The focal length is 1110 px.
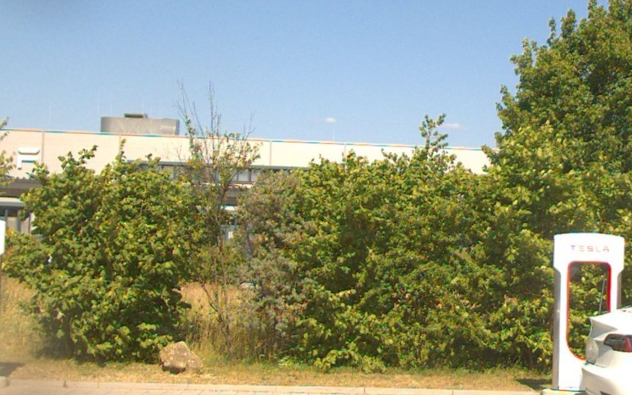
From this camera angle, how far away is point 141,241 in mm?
15253

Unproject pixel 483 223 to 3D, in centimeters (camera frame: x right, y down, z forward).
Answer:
(221, 32, 1459)

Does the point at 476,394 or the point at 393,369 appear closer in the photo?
the point at 476,394

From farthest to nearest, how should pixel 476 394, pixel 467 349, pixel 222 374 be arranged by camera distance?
pixel 467 349
pixel 222 374
pixel 476 394

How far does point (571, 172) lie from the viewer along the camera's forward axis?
16831 mm

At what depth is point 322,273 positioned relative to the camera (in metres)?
14.7

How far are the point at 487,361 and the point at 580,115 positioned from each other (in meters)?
4.24

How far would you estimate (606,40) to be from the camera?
17266 mm

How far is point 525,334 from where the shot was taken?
48.7 feet

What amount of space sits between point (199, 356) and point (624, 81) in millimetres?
7557

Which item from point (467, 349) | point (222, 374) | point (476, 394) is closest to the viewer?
point (476, 394)

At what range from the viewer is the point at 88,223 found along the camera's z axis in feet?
51.3

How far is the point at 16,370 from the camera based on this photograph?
45.6 feet

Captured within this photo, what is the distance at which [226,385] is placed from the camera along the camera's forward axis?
42.3 feet

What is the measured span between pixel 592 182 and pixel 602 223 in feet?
1.89

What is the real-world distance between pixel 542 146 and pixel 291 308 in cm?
402

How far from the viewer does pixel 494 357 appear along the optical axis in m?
15.5

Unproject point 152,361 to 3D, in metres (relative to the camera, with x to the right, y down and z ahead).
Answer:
(-2.23, 2.15, 15.51)

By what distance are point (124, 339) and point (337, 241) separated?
307 centimetres

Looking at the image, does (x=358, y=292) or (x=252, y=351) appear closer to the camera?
(x=358, y=292)

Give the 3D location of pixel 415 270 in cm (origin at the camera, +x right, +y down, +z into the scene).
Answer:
(131, 92, 1455)

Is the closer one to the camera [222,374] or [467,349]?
[222,374]

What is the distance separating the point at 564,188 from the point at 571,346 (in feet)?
6.49
